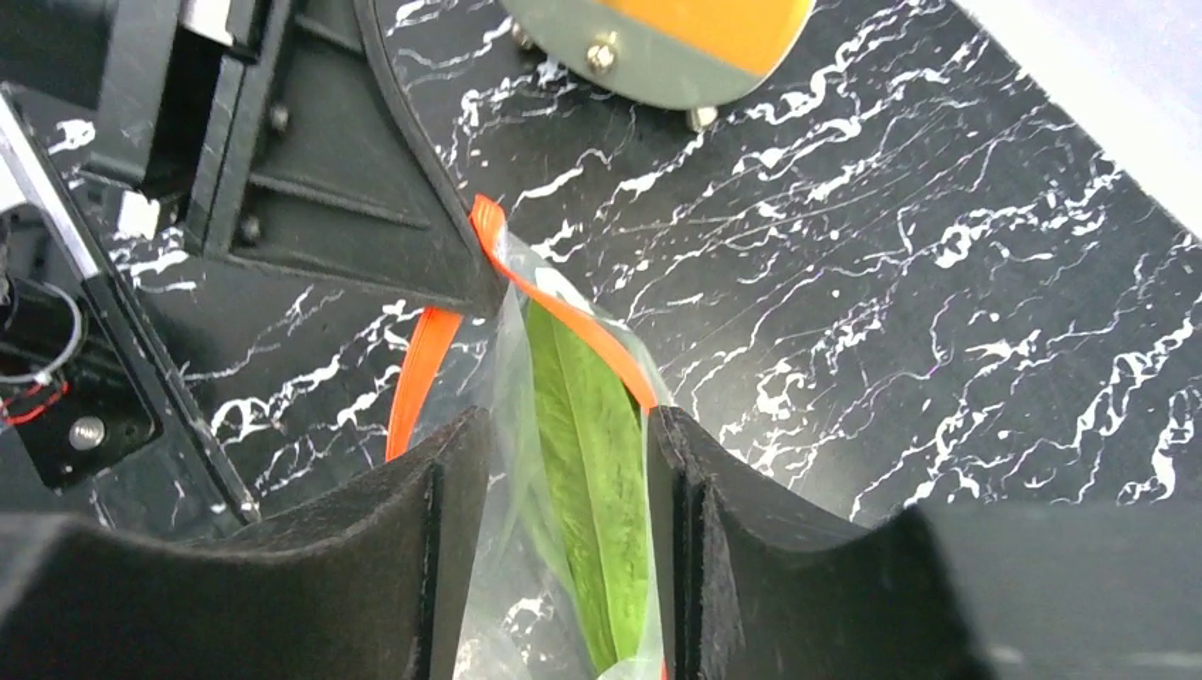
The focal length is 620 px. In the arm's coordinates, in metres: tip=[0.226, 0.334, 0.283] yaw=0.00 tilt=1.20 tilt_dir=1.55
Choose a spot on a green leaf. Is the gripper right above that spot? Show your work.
Green leaf: at (590, 431)
Spot straight below the gripper: (561, 488)
Offset right in the picture ≈ 0.013 m
Offset up in the picture ≈ 0.026 m
Picture right, in the arm's axes = (cos(yaw), sin(yaw)) = (cos(0.00), sin(0.00)) = (1.000, 0.000)
Picture up, in the arm's axes = (-sin(yaw), cos(yaw)) = (0.000, 1.000)
Move = offset right × picture right + offset up × picture up = 0.013 × (1.000, 0.000) + 0.026 × (0.000, 1.000) = (0.013, 0.026) m
Goal = tip + move = (0.226, 0.334) + (0.013, 0.026) = (0.239, 0.360) m
Length of the move = √(0.013² + 0.026²) = 0.029 m
Lined up (within 0.02 m)? 0.029 ≥ 0.02, so no
